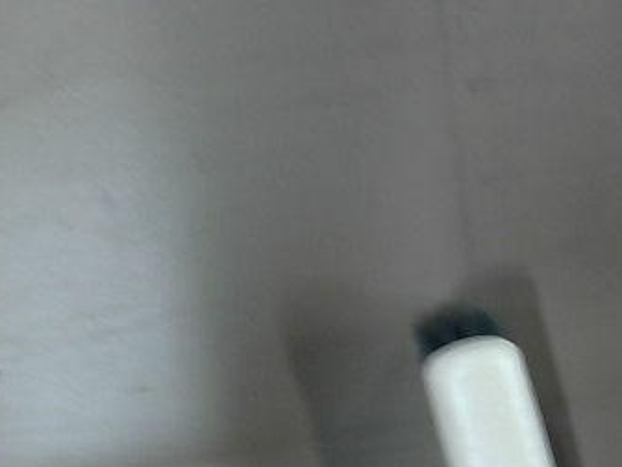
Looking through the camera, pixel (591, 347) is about 34.5 centimetres away.
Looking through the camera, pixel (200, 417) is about 35.4 centimetres away.
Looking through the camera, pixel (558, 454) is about 35.2 centimetres away.
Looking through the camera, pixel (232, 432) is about 35.4 centimetres away.
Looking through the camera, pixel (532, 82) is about 33.5 centimetres away.
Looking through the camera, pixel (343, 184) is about 34.1 centimetres away.
